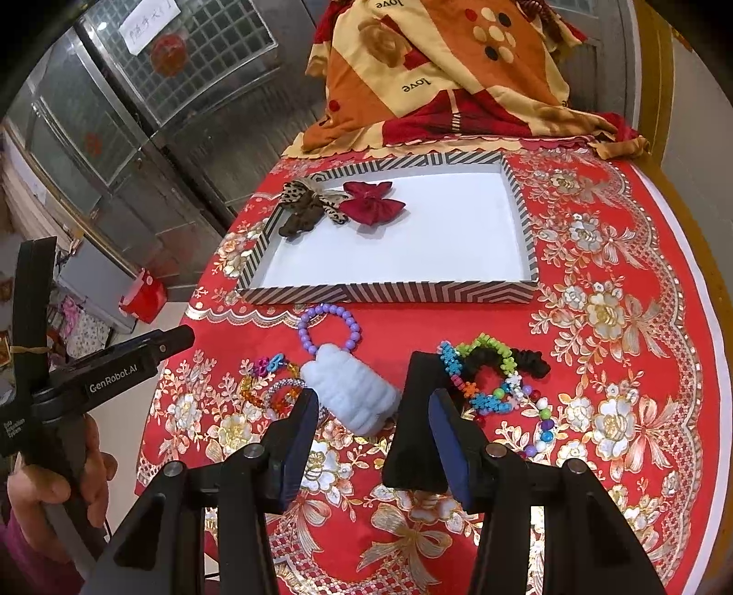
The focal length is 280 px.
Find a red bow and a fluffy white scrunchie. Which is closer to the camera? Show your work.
Red bow: at (367, 207), depth ≈ 32.8 cm
Fluffy white scrunchie: at (352, 391), depth ≈ 21.1 cm
Comparison: 21.1 < 32.8
Answer: fluffy white scrunchie
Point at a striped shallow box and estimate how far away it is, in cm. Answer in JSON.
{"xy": [469, 292], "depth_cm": 23.9}
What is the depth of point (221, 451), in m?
0.263
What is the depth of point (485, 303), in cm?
25.4
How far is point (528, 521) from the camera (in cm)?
4.7
